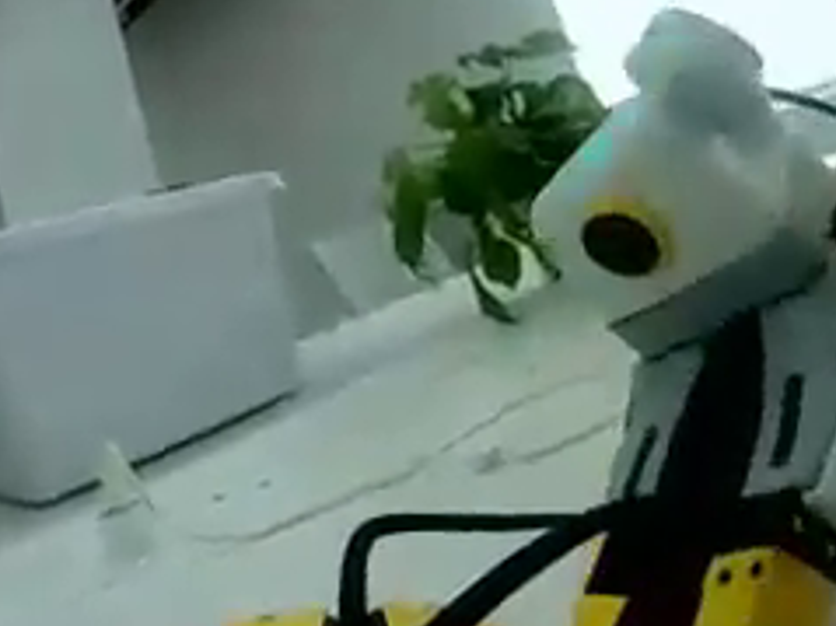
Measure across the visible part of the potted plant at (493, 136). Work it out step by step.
Physical span ≈ 29.5 cm
Edges: (458, 261), (522, 39)
Span in pixels = √((522 − 458)² + (261 − 39)²) = 231 px
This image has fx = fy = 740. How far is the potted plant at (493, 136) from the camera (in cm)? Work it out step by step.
Depth = focal length × physical span ÷ span in pixels = 740 × 29.5 ÷ 231 = 94.5 cm
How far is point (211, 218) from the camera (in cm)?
73.6
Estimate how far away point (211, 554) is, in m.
0.39
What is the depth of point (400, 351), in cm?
86.9
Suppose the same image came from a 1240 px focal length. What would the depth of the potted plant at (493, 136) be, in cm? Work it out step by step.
Depth = focal length × physical span ÷ span in pixels = 1240 × 29.5 ÷ 231 = 158.4 cm
